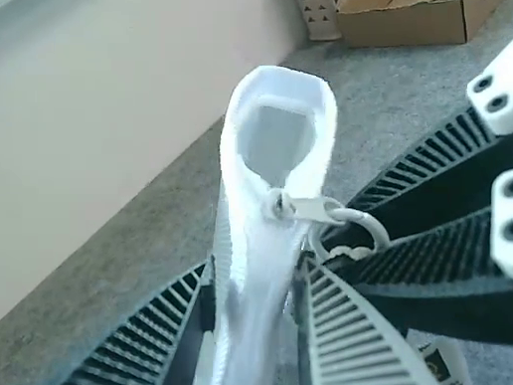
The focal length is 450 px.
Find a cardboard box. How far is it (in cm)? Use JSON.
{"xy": [398, 18], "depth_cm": 52.6}
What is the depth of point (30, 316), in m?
0.462
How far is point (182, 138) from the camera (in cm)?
61.2
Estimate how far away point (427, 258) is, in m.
0.107
